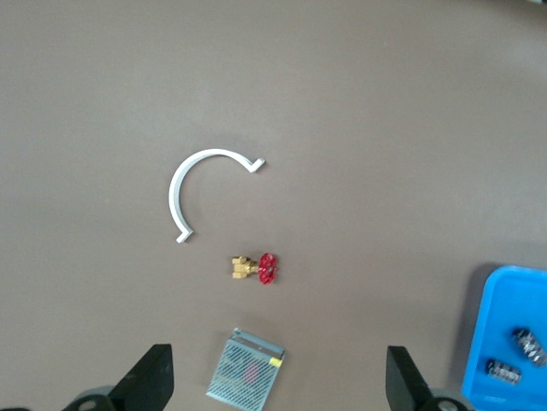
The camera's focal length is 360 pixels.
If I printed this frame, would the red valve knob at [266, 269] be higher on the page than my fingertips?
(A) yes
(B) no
(A) yes
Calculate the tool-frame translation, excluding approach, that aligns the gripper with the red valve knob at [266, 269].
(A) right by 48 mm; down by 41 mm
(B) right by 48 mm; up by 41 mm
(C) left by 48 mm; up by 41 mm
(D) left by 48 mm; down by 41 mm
(D) left by 48 mm; down by 41 mm
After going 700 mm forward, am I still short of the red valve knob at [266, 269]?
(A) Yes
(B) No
(B) No
